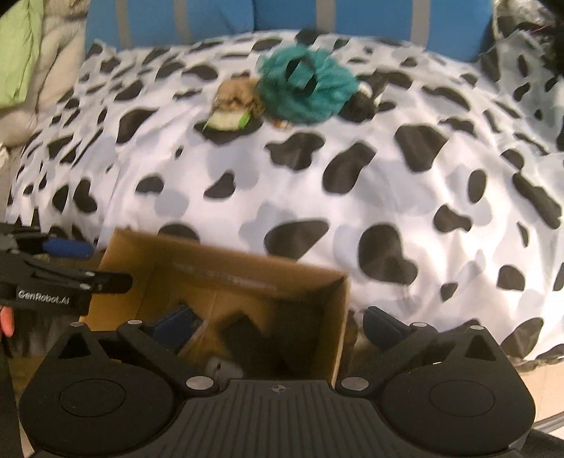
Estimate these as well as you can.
From the camera, how far is point (337, 228)? No need to be exact. Answer: about 259 mm
Looking at this photo, what's the depth of point (132, 292)? No need to be exact. Answer: about 298 mm
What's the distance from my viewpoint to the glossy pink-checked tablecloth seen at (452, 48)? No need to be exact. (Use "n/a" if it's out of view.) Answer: n/a
Do you have the teal fluffy puff in sight? True or false? Answer: true
Does the photo show a cow-print duvet? True or false? Answer: true
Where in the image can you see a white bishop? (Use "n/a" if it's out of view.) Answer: n/a
